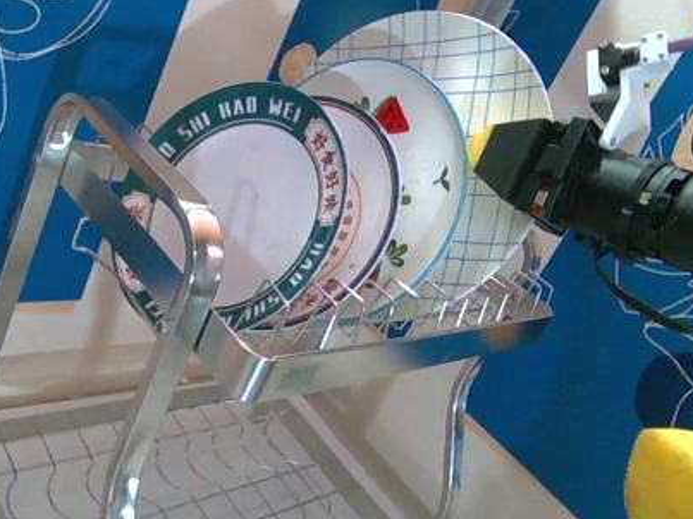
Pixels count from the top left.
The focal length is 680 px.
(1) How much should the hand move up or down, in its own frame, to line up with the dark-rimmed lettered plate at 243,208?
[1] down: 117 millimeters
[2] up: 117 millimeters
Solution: 1
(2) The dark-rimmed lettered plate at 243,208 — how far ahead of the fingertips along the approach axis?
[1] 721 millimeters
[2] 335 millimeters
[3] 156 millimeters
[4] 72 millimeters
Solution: 2
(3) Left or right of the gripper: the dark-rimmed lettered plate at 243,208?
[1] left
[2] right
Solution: 1
